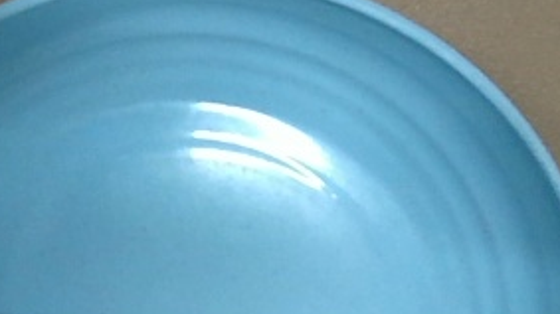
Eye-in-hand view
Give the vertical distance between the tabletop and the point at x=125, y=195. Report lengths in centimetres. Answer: 0.0
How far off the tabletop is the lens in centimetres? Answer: 19.0
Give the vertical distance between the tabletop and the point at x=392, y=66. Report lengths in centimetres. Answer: 1.6
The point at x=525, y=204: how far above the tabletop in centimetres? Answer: 1.9
